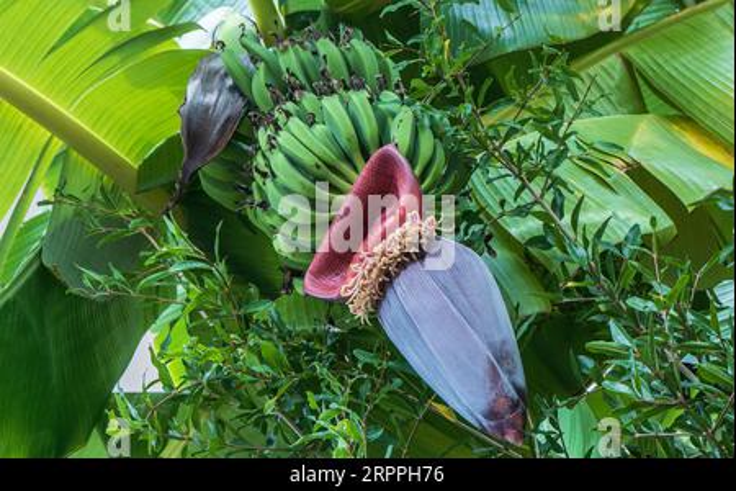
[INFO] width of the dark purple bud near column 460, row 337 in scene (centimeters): 14
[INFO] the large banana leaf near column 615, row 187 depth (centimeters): 282
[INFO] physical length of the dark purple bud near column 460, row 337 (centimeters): 26
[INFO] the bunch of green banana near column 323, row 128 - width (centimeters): 29
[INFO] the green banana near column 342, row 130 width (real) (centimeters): 3
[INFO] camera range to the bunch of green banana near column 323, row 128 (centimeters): 260
